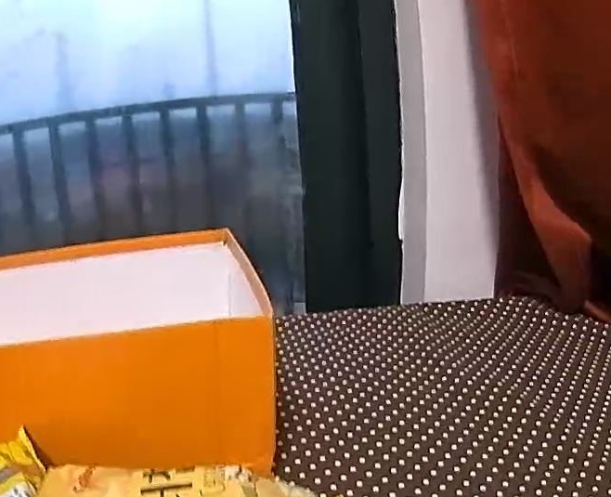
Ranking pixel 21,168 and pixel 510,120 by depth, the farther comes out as pixel 21,168.
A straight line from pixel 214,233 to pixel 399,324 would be 22.2 centimeters long.
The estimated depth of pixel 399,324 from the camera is 61.1 centimeters.
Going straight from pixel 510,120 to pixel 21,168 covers 63.7 centimeters.
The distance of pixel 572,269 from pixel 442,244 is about 17.5 centimeters.
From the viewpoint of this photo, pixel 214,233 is 54.6 centimeters away.
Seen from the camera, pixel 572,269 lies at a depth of 60.2 centimeters.
